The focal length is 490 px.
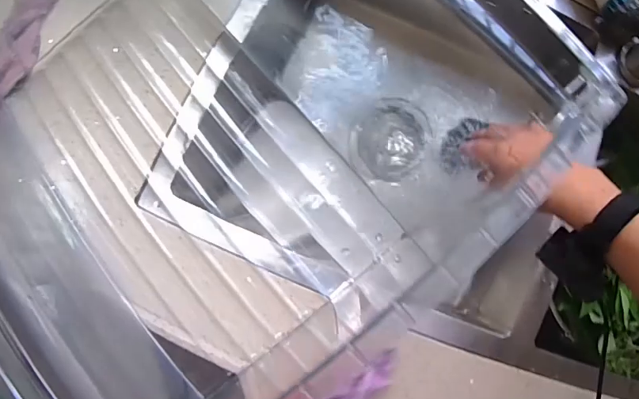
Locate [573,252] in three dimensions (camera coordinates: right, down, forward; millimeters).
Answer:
(215, 50, 374)

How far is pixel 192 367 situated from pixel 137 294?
0.287ft

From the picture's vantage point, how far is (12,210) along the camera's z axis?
0.450 m

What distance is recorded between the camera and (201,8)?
1.575 ft

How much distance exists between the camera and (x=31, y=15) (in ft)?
1.567

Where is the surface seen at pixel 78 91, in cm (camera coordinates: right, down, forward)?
(-26.1, -11.0, 46.9)

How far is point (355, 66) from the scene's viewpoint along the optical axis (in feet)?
2.071

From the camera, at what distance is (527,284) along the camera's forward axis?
0.482 metres

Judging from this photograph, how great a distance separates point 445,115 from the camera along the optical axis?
60.3 centimetres

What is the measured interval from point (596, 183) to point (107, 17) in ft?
1.709

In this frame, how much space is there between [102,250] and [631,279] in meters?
0.481

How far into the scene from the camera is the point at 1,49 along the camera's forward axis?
0.470 metres

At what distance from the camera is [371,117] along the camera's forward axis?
60.9 cm

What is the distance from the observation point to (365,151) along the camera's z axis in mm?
598

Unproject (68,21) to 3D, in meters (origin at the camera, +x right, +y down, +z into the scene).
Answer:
(-0.292, -0.198, 0.479)
